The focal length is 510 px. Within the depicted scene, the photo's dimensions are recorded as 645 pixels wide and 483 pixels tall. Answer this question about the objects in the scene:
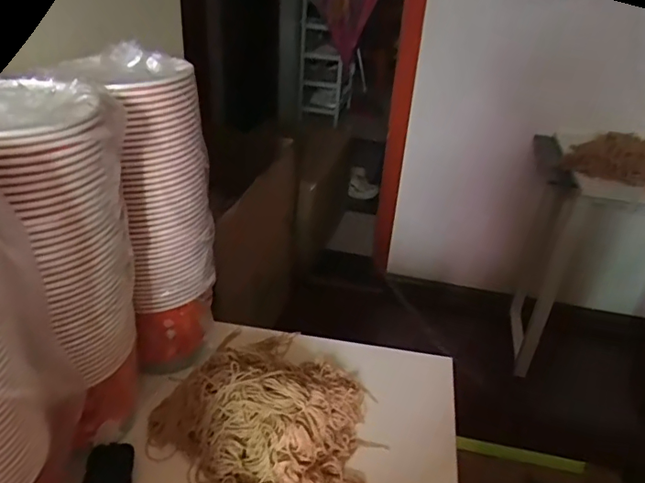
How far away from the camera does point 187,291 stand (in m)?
0.693

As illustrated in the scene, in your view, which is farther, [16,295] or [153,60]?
[153,60]

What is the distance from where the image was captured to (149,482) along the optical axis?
621 millimetres

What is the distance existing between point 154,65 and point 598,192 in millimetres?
1354

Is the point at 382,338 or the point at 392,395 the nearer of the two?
the point at 392,395

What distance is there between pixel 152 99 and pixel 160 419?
39.9 centimetres

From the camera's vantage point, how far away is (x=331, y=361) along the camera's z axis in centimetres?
77.7

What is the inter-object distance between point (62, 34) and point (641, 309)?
7.756 ft

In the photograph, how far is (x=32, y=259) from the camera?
432 mm

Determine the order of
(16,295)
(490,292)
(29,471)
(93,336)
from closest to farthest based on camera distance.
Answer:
(16,295), (29,471), (93,336), (490,292)

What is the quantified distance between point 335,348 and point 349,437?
16.6 cm

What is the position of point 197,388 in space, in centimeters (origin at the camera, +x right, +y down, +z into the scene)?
(-16.3, 19.2, 67.2)

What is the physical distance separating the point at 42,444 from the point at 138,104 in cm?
35.2

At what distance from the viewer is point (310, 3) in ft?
8.797

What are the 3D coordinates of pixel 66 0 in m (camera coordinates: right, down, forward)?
(-0.625, -0.589, 1.255)

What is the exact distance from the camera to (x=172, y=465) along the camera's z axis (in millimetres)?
637

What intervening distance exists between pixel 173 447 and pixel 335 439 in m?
0.206

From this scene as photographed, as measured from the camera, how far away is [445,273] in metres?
2.174

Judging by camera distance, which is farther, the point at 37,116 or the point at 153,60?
the point at 153,60

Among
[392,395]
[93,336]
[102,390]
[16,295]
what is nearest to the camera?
[16,295]

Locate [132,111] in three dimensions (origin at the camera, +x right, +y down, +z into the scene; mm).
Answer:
(-202, -139, 548)

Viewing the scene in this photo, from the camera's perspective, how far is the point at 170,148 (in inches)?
23.45

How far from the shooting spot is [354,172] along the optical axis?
2876 millimetres
